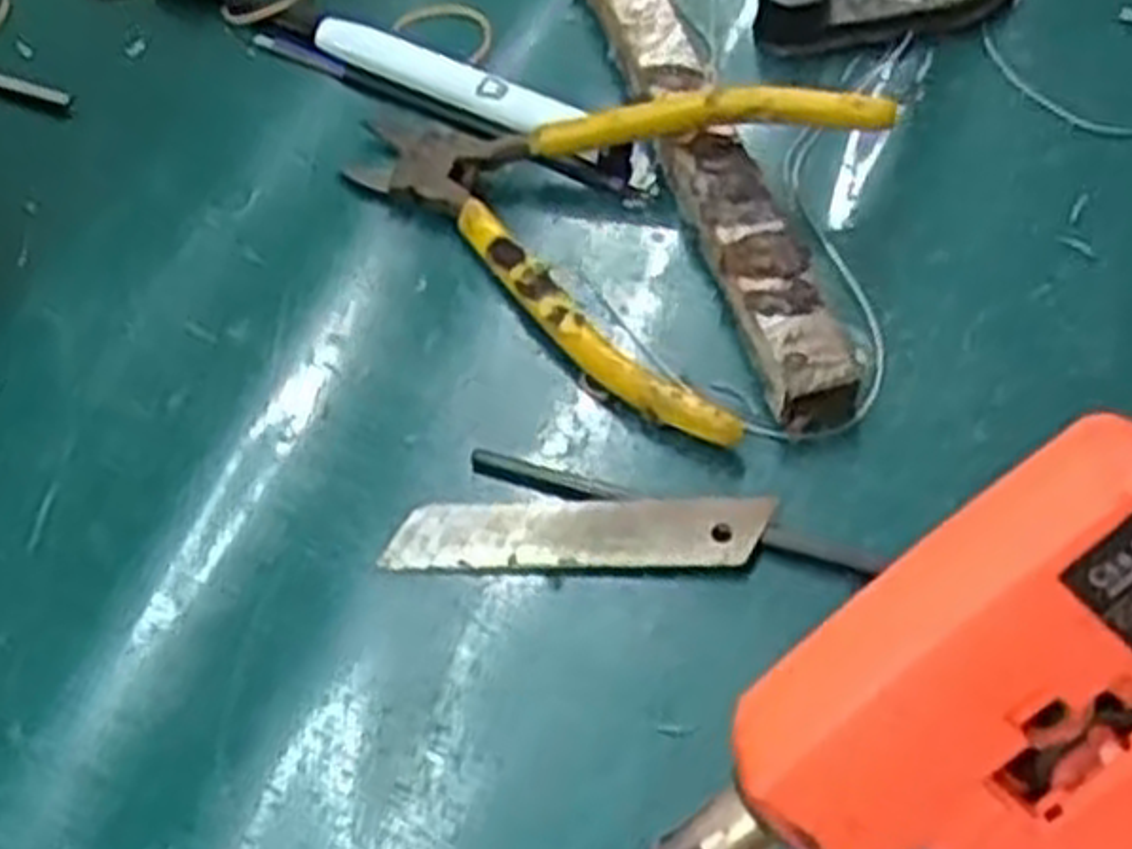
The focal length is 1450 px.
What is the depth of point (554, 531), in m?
0.36
